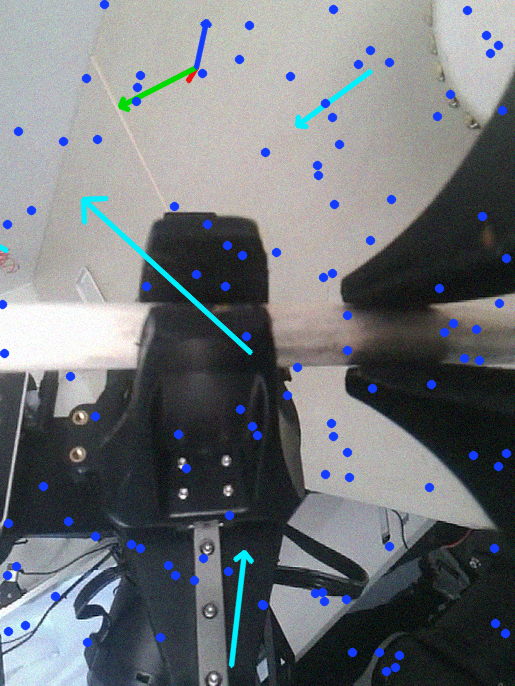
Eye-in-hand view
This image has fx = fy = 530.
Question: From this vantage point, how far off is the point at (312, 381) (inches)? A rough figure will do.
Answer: Approximately 26 in

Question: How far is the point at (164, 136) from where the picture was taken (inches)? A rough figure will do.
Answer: Approximately 27 in

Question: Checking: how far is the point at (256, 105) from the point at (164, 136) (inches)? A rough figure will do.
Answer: Approximately 8 in

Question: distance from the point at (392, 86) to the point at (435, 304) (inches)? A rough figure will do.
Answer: Approximately 13 in

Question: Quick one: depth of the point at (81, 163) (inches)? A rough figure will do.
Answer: Approximately 38 in

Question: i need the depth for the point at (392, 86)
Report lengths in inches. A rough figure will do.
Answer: Approximately 15 in

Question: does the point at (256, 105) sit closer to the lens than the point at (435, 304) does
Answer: No

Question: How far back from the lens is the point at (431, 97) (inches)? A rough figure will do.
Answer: Approximately 14 in

